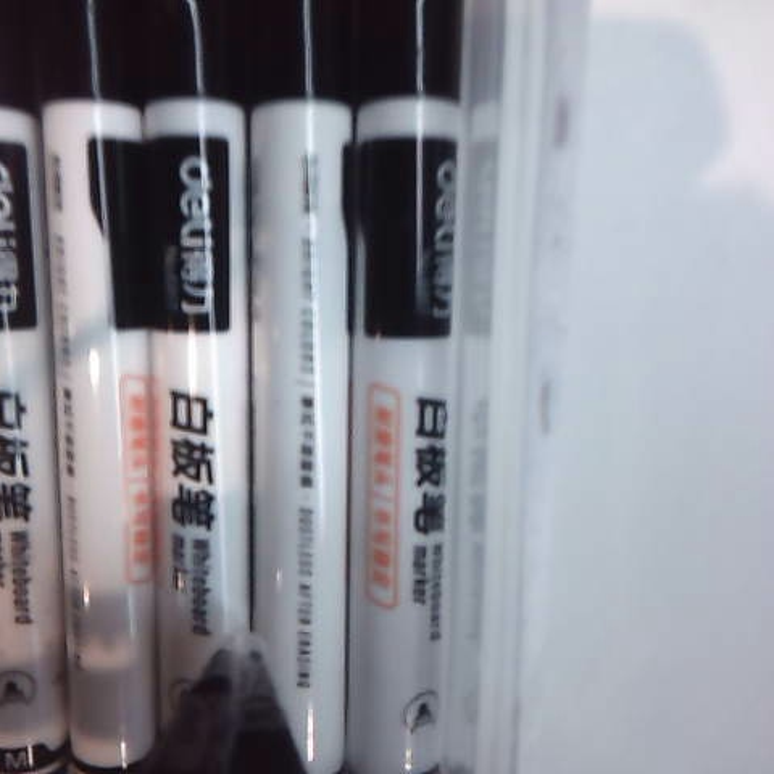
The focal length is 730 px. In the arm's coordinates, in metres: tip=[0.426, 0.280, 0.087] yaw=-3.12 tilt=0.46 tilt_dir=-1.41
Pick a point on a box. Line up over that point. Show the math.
Box: at (499, 323)
Spot straight below the gripper: (256, 617)
Offset right in the image ~ 0.035 m
Offset up in the image ~ 0.046 m
Image right, in the arm's axes = (cos(yaw), sin(yaw)) = (cos(-3.12), sin(-3.12)) = (-1.000, -0.022)
Image up, in the arm's axes = (-sin(yaw), cos(yaw)) = (0.022, -1.000)
Move = offset right * image right + offset up * image up = 0.035 * (-1.000, -0.022) + 0.046 * (0.022, -1.000) = (-0.034, -0.047) m
New position = tip + move = (0.426, 0.280) + (-0.034, -0.047) = (0.392, 0.233) m
Distance to move = sqrt((-0.034)**2 + (-0.047)**2) = 0.058 m
Lined up to begin with (within 0.02 m)? 0.058 >= 0.02, so no
